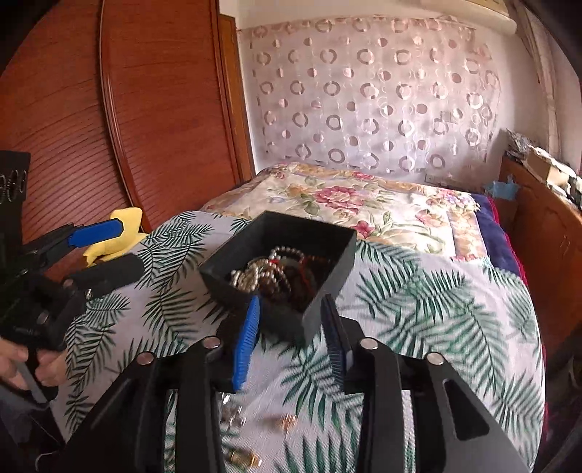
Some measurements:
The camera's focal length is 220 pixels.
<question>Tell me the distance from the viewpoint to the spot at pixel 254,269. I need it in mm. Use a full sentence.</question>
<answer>From the viewpoint of this photo, the spot at pixel 254,269 is 246mm away.</answer>
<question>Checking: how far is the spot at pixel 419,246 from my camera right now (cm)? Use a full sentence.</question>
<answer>Along the camera's viewing axis, the spot at pixel 419,246 is 70.8cm out.</answer>
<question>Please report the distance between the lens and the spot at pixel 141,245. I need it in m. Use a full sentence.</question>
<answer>The spot at pixel 141,245 has a depth from the camera of 0.374m.</answer>
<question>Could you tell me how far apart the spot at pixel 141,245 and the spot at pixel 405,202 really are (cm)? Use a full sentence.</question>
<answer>The 3D distance between the spot at pixel 141,245 and the spot at pixel 405,202 comes to 109.1cm.</answer>
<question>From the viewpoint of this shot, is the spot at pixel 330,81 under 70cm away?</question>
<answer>no</answer>
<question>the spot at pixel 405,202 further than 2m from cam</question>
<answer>no</answer>
